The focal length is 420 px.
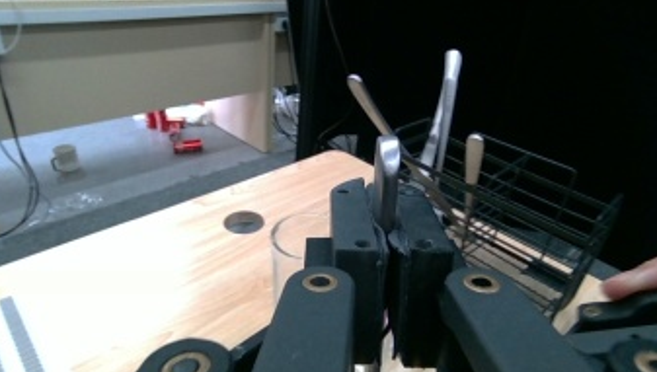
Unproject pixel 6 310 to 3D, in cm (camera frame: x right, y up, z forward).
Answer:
(-29.0, -11.3, 38.2)

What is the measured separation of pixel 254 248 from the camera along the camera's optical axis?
486 mm

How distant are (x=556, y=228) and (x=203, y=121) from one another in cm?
233.8

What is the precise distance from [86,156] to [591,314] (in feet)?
7.27

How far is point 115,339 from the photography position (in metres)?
0.36

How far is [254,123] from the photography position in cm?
219.2

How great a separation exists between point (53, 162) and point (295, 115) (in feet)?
3.99

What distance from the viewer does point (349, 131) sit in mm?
1761

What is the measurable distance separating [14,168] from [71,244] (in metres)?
1.76

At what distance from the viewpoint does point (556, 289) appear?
0.42 metres

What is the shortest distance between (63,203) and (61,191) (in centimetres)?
9.7

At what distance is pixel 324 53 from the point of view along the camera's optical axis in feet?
5.15

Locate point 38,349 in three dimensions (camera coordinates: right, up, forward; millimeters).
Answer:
(-241, -136, 351)

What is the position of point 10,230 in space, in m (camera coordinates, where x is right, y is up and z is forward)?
(-1.111, -0.157, 1.488)

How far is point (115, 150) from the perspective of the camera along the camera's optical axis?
6.798ft

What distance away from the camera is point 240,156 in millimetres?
2127

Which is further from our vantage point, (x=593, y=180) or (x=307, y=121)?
(x=307, y=121)

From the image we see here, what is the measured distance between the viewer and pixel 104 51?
1.46 m

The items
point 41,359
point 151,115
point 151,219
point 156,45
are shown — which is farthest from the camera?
point 151,115

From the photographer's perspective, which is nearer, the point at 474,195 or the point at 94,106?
the point at 474,195

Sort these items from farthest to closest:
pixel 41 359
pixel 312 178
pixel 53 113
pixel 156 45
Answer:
1. pixel 156 45
2. pixel 53 113
3. pixel 312 178
4. pixel 41 359

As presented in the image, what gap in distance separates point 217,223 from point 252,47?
4.986ft

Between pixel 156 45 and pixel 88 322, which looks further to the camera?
pixel 156 45
